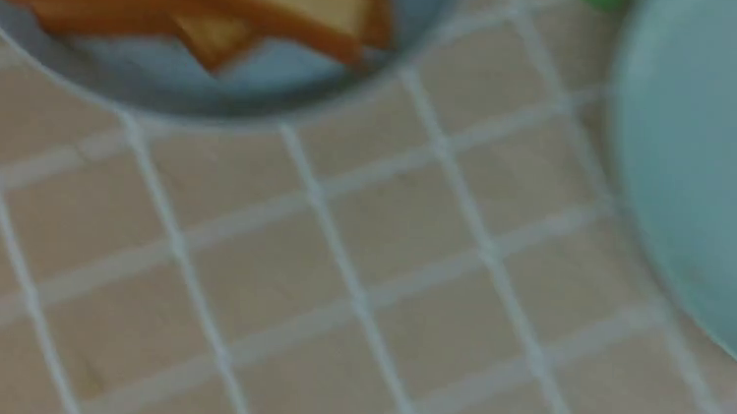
The distance between the camera and the point at (162, 260) comes out to 29.6 cm.
The camera depth at the point at (238, 338) is 28.9 cm.
The Euclidean distance from the point at (481, 5) to the point at (162, 260) measures 14.5 cm.
In terms of distance to the camera, between the point at (292, 374) and the point at (481, 5) the larger belongs to the point at (481, 5).
The point at (259, 105) sits 30.7 cm from the camera.
